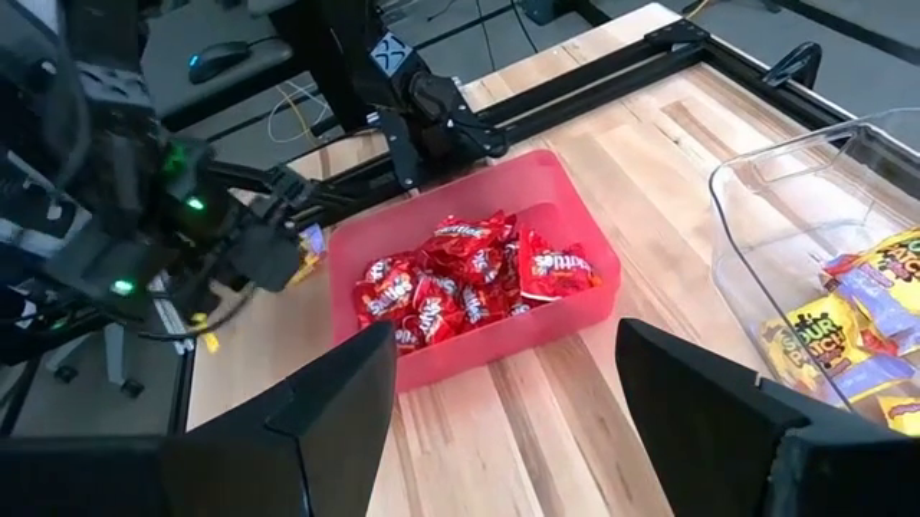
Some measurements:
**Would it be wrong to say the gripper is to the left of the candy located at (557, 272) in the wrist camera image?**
no

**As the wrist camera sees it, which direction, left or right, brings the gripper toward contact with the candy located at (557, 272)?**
right

